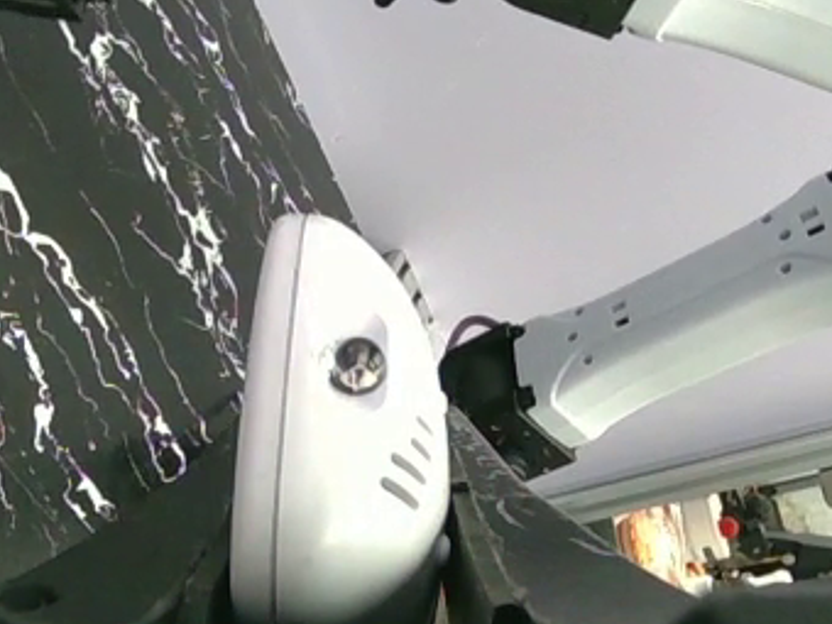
Could you tell me how far to the left or right the remote @ 319,397 is from the fingers? 0.2 cm to the left
What's the camera's distance to the remote @ 319,397? 8.6 cm
